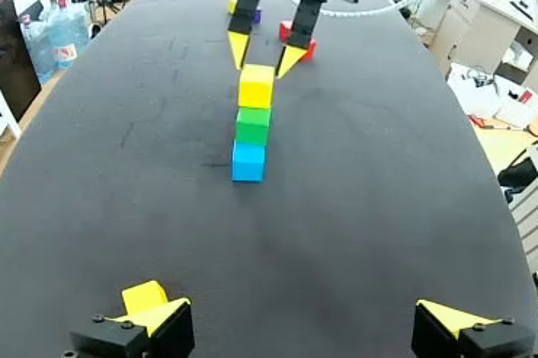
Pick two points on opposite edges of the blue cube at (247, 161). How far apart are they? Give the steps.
Real size ≈ 3.6 cm
Edges: (246, 180), (249, 144)
Size in the image = sqrt((249 - 246)^2 + (180 - 144)^2) = 36 px
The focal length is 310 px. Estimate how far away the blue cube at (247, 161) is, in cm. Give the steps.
Distance = focal length * real size / size in the image = 310 * 3.6 / 36 = 31.0 cm
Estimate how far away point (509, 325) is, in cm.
6.6
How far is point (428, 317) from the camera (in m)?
0.089
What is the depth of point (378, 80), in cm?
46.2
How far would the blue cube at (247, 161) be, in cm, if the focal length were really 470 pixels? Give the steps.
Distance = focal length * real size / size in the image = 470 * 3.6 / 36 = 47.0 cm
